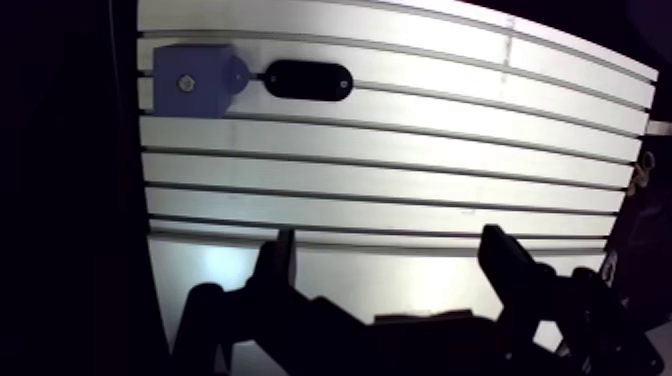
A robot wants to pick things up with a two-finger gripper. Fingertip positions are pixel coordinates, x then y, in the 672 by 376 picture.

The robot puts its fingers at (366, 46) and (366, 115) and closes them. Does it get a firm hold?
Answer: No

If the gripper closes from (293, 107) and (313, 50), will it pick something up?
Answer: Yes

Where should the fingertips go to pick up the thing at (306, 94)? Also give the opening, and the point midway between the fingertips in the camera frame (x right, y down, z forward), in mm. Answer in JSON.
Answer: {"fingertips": [[315, 118], [316, 44]], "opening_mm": 90, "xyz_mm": [-7, -130, 440]}

